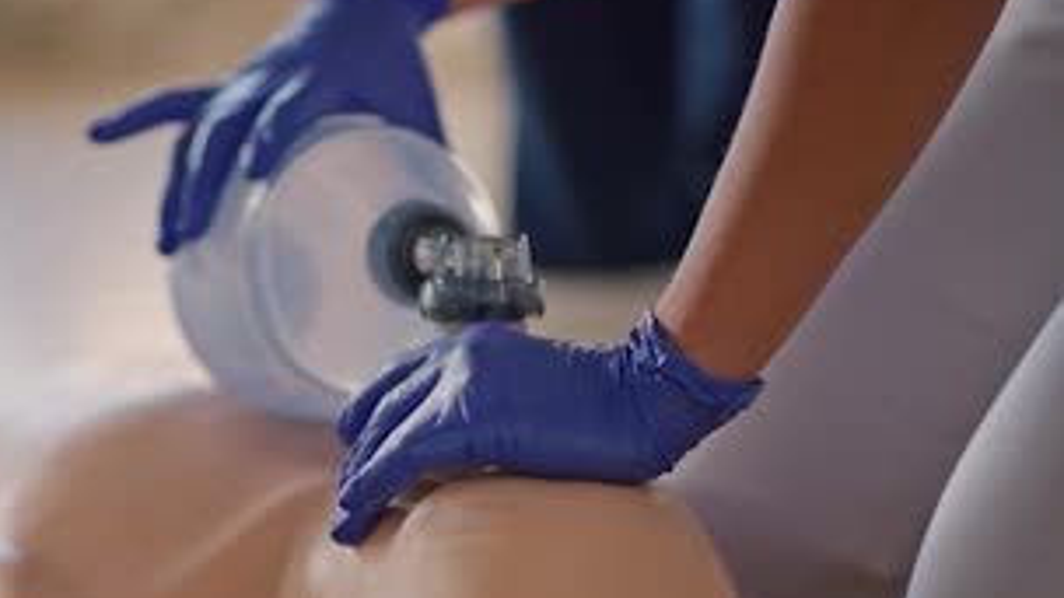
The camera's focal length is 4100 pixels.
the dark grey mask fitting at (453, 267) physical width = 4.1cm
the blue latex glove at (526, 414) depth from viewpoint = 158.6cm
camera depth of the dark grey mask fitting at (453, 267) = 168.4cm
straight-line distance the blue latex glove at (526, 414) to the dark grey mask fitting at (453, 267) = 11.8cm
